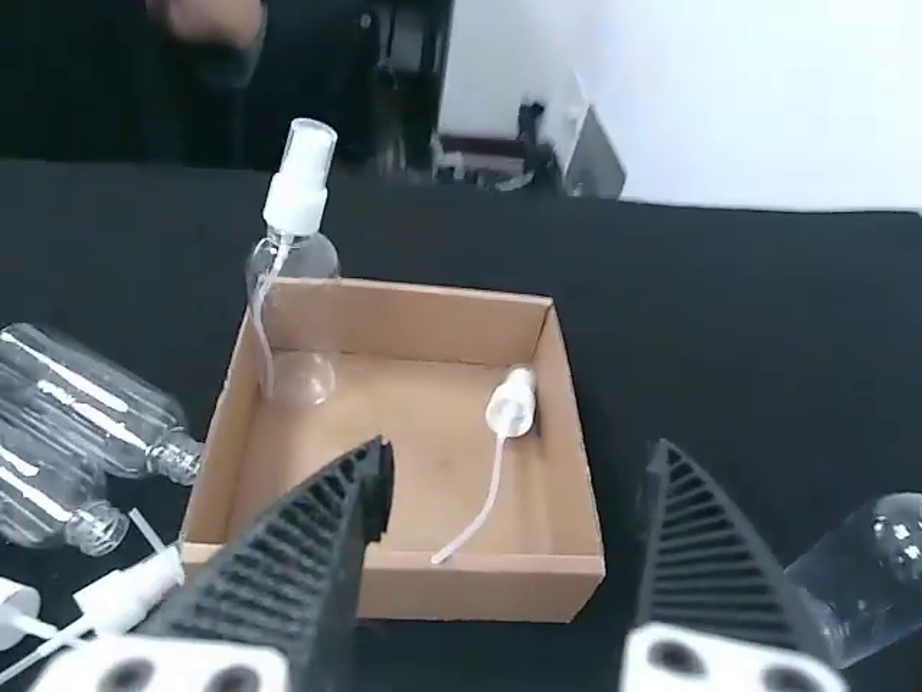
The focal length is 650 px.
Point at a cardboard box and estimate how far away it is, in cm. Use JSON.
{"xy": [476, 586], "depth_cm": 24.4}
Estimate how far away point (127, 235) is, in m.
0.384
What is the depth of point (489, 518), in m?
0.294
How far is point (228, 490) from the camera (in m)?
0.278
